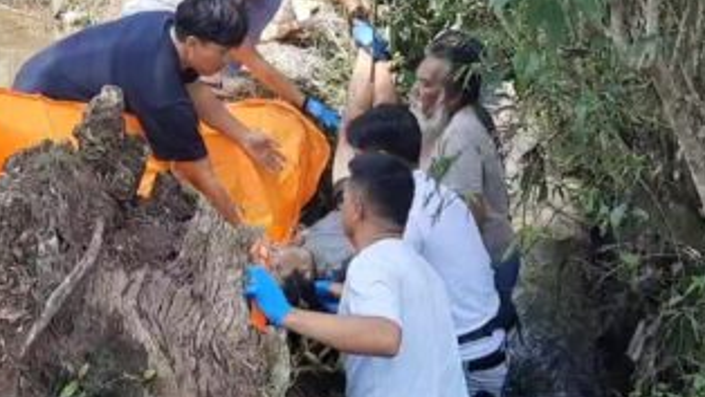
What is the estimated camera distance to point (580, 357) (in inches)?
191

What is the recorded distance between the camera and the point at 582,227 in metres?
5.11

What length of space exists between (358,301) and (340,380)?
1.18 meters

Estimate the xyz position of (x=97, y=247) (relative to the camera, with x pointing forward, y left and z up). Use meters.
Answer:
(2.93, 0.54, -0.11)

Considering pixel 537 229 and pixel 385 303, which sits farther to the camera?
pixel 537 229

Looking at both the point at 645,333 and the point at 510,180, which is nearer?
the point at 645,333

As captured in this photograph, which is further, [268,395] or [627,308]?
[627,308]

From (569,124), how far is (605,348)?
1.38 m

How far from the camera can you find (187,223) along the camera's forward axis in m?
3.25

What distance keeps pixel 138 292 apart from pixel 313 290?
2.72ft

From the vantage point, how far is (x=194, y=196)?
3.34 m

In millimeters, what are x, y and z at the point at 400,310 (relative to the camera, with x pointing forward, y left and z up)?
(3015, -103, -242)

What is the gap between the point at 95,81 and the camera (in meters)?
3.93

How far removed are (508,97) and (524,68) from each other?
6.19ft

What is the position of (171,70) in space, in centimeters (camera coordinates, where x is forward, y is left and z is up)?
(373, 49, 35)

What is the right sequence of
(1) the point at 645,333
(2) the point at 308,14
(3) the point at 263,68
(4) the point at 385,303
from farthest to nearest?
(2) the point at 308,14
(3) the point at 263,68
(1) the point at 645,333
(4) the point at 385,303

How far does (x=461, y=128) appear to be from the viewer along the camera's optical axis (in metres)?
3.99

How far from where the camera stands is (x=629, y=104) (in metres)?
3.32

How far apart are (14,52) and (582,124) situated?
18.3ft

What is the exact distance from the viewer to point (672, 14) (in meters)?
3.03

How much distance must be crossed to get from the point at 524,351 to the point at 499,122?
3.55 feet

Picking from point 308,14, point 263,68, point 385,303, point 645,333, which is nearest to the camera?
point 385,303

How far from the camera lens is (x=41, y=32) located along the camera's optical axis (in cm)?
863
